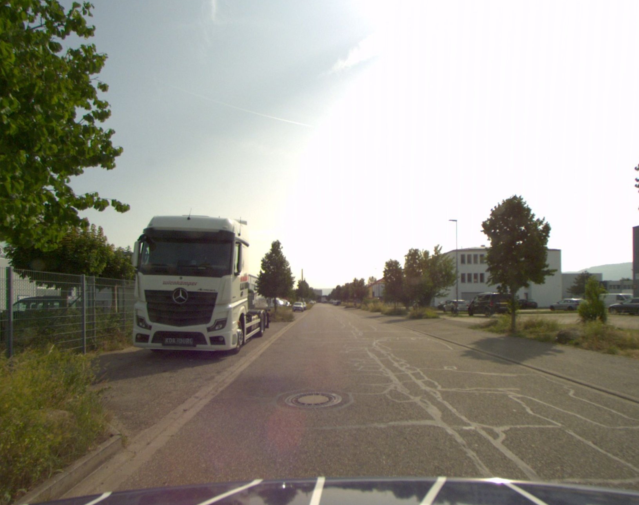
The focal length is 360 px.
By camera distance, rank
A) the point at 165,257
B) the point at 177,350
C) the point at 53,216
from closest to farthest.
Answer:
the point at 53,216, the point at 177,350, the point at 165,257

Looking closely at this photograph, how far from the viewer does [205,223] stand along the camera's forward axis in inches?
363

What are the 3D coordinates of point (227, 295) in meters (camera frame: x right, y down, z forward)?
(-2.23, 1.07, 8.60)

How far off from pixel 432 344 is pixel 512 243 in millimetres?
4910

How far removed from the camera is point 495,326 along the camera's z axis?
1659 cm

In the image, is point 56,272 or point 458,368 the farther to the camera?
point 56,272

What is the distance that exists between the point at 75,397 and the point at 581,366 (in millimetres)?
10096

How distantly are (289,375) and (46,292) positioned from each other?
950 cm

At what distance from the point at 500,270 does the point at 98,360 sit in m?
14.6

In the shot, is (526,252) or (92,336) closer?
(92,336)

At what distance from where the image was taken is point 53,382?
4.02m

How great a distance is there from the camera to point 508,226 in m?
14.3

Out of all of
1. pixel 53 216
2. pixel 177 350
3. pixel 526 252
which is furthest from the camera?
pixel 526 252

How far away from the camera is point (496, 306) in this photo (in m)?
26.9

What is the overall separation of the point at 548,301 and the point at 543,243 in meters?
51.6

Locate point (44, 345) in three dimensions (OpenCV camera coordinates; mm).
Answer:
(-7407, 2521, 9416)

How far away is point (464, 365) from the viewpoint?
8.82 m

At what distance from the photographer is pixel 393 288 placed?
37.4m

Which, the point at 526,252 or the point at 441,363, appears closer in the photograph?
the point at 441,363

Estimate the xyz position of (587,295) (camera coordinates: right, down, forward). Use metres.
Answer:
(12.33, 2.03, 16.16)

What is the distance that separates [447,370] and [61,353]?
998 cm

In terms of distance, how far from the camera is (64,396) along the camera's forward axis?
139 inches

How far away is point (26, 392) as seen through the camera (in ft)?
9.32
